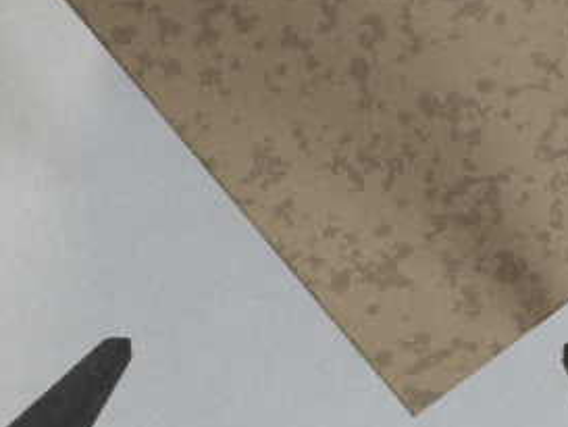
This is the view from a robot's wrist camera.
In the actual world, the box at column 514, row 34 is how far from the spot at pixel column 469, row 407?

Straight line: 0.090 metres.

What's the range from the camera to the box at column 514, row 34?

Roughly 0.120 metres.

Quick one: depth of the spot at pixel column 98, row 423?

About 0.185 metres from the camera.

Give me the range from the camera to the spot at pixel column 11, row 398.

I'd estimate 0.184 metres.

